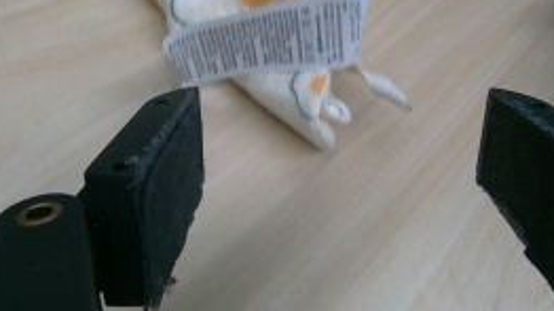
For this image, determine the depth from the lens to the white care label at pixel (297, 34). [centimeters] 17.0 cm
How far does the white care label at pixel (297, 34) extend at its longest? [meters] 0.073 m
